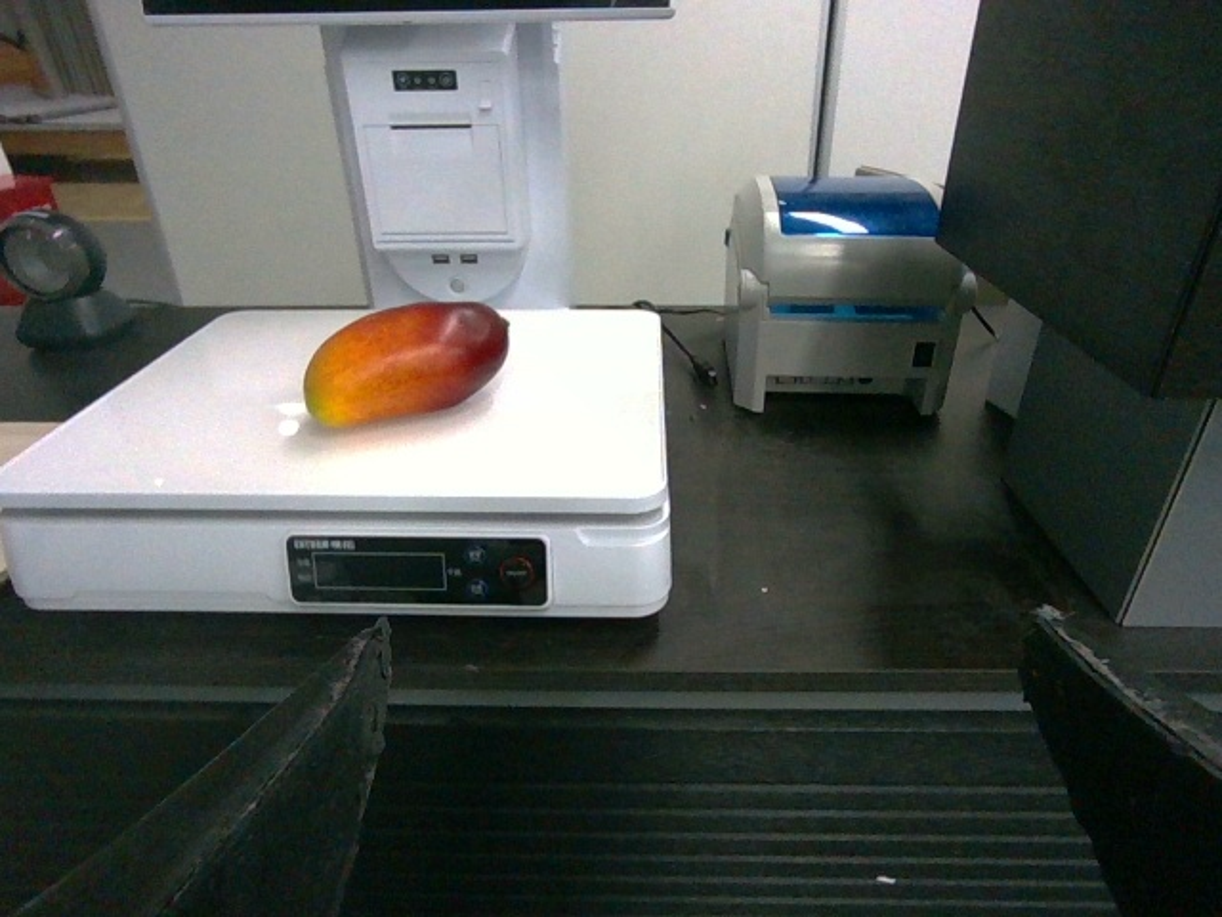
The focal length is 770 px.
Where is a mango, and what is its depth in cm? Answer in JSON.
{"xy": [417, 358], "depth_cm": 41.9}
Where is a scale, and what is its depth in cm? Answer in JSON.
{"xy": [434, 524], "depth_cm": 38.0}
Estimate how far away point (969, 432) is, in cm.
61.8
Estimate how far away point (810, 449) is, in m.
0.595
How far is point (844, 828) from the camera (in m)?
0.448
